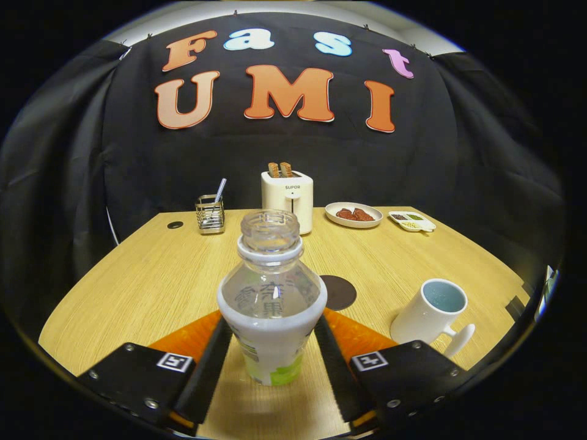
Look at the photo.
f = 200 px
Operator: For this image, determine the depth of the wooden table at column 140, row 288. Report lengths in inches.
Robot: It's about 10.2 in away.
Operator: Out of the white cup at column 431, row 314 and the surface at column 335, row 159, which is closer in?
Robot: The white cup at column 431, row 314 is in front.
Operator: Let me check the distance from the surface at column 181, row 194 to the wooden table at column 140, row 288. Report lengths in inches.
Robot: Just about 20.2 in.
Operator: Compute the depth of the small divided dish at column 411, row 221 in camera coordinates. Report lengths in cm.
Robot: It's 61.7 cm away.
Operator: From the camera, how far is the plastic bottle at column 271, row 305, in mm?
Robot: Roughly 91 mm from the viewpoint.
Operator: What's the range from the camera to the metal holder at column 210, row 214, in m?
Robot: Looks like 0.464 m.
